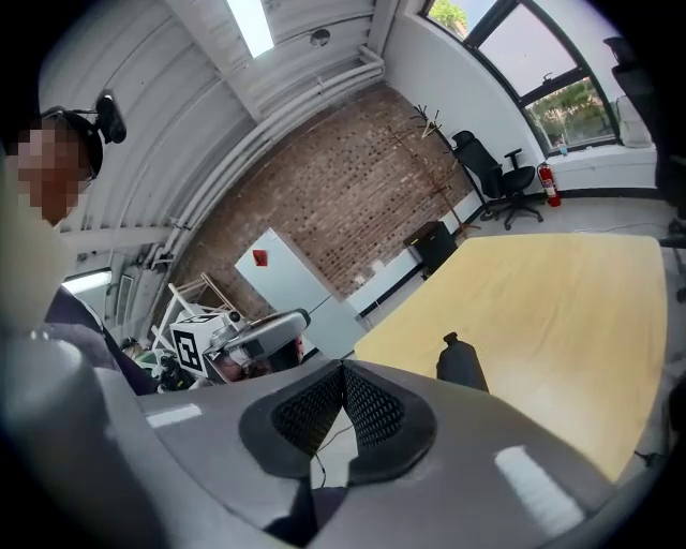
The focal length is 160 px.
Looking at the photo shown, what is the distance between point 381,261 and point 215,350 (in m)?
2.080

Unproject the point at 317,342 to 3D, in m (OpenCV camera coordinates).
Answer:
(-0.264, 0.698, 1.638)

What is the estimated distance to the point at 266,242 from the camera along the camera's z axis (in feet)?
4.521

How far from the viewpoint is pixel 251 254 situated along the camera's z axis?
1383mm

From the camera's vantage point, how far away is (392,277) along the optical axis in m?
2.147

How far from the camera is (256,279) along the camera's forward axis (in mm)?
1436

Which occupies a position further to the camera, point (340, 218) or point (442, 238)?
point (340, 218)

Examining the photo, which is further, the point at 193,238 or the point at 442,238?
the point at 193,238

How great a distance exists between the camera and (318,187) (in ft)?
6.082

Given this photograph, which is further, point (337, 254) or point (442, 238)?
point (337, 254)

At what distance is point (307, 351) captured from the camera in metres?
2.253

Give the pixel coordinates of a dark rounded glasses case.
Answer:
[460,365]

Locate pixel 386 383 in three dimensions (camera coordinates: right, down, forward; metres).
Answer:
(0.025, 0.060, 0.080)

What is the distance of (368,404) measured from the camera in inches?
3.15

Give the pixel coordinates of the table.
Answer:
(556, 300)

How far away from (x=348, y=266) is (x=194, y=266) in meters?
2.287

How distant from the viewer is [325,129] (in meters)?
1.682

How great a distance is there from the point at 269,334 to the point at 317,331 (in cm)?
154.3

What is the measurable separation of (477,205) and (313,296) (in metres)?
2.737
